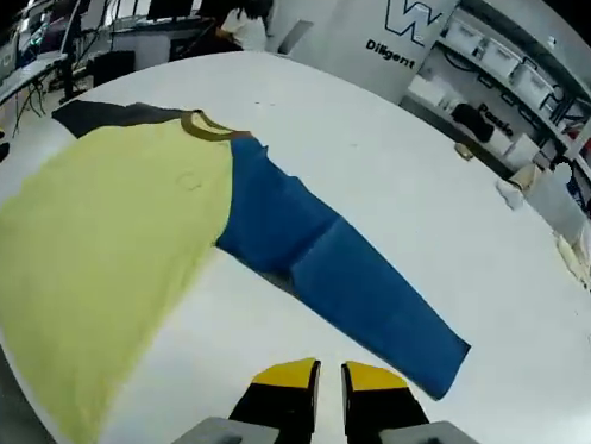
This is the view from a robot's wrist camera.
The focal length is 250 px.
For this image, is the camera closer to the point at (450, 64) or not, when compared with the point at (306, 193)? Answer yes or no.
no
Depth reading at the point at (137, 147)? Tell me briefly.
Around 30.3 cm.
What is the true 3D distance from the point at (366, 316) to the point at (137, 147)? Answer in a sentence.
It comes to 37.1 cm.
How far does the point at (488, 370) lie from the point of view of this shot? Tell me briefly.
19.8 cm, roughly.
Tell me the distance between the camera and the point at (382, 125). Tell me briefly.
Somewhere near 61.3 cm.
